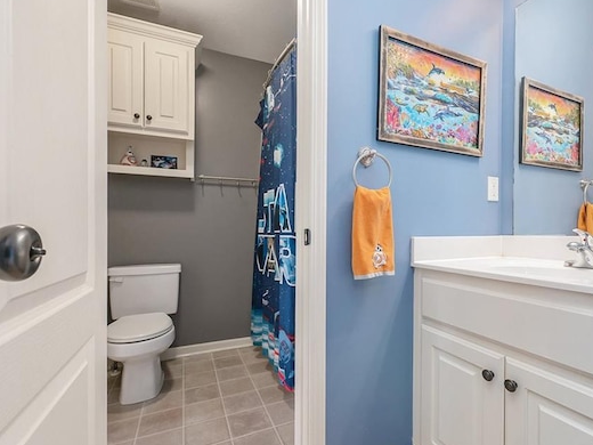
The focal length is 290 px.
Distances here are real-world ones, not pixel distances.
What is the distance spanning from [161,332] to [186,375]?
19.2 inches

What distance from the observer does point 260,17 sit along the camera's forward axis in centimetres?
202

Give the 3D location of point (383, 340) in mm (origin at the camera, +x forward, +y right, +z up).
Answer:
(1154, 355, -474)

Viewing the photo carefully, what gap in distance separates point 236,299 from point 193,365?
56 centimetres

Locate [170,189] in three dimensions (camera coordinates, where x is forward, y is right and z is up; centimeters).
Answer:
(229, -94, 25)

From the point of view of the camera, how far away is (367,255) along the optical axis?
3.43ft

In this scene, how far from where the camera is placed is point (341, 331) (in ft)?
3.57

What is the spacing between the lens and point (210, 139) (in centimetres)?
241

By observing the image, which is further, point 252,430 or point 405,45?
point 252,430

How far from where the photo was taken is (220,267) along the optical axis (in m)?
2.45

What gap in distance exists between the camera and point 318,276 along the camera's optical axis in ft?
3.42

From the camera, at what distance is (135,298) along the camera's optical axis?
2071 mm

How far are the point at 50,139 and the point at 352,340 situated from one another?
104 centimetres

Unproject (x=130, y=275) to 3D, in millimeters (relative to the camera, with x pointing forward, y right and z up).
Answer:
(2056, -1104, -356)

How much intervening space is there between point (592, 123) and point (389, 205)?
0.96 metres

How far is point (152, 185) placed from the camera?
7.36 feet

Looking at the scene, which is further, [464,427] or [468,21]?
[468,21]

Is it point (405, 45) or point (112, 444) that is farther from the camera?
point (112, 444)

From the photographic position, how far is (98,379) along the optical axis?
68 cm

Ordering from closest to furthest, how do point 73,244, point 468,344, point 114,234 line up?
1. point 73,244
2. point 468,344
3. point 114,234

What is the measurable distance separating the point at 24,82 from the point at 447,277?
1.19 metres

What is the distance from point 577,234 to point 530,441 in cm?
81

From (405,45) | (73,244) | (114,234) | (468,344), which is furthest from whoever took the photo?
(114,234)
